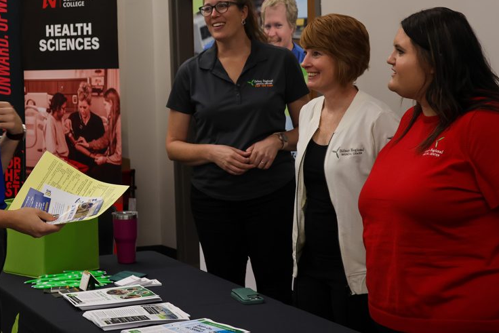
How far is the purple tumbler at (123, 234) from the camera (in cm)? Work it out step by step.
Edges: (124, 210), (125, 264)
Actual size ≈ 17.8 cm
Size in the image = sqrt((125 - 124)^2 + (264 - 210)^2) = 54 px
Focal length ≈ 790 px
Distance = focal length * actual size / size in the image = 790 * 17.8 / 54 = 260.4 cm
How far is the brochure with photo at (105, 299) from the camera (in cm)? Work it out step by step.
Edges: (69, 302), (154, 292)
Actual size ≈ 24.0 cm
Size in the image = sqrt((154 - 69)^2 + (302 - 292)^2) = 86 px
Distance = focal length * actual size / size in the image = 790 * 24.0 / 86 = 220.5 cm
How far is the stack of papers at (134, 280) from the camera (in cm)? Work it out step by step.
Edges: (113, 283), (161, 283)
Actual size ≈ 14.3 cm
Size in the image = 161 - 113 = 48 px
Distance = focal length * actual size / size in the image = 790 * 14.3 / 48 = 235.4 cm
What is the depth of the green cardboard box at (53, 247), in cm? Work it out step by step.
Edges: (6, 255), (98, 243)
Actual size ≈ 29.8 cm
Size in the image = sqrt((98 - 6)^2 + (255 - 243)^2) = 93 px
Distance = focal length * actual size / size in the image = 790 * 29.8 / 93 = 253.1 cm
